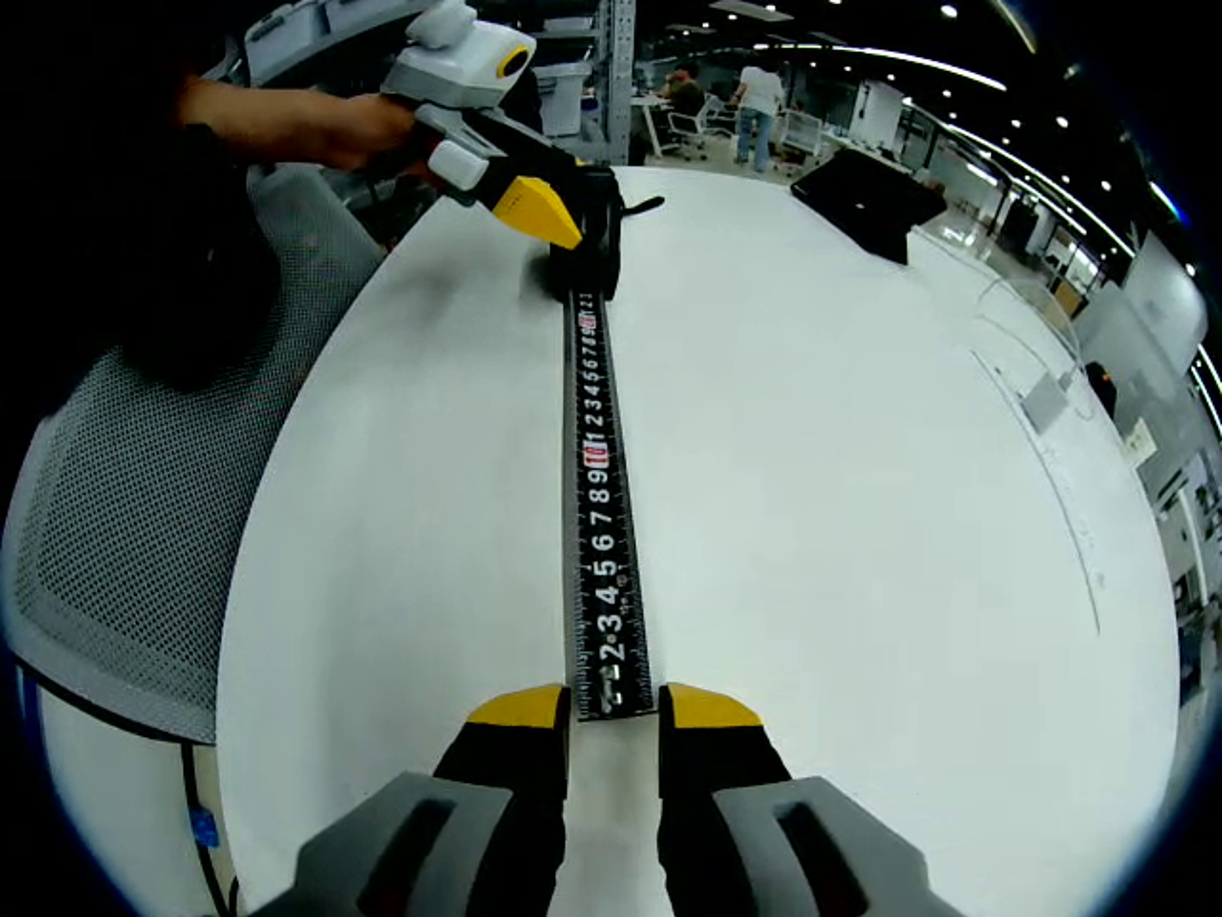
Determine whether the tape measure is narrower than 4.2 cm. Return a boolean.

true

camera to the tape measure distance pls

approx. 11.1 cm

